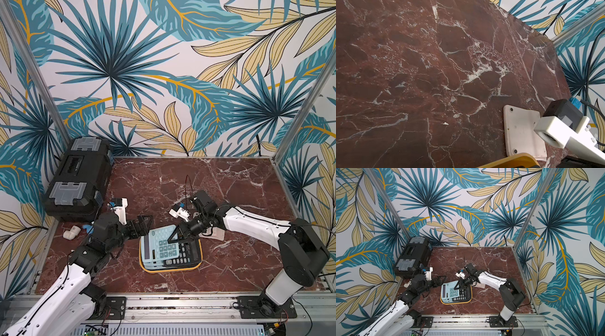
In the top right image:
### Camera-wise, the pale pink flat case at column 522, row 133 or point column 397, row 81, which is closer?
point column 397, row 81

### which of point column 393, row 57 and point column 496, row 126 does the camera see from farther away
point column 496, row 126

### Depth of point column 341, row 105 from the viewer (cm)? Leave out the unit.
22.1

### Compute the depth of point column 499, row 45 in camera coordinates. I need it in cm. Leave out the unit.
48.8

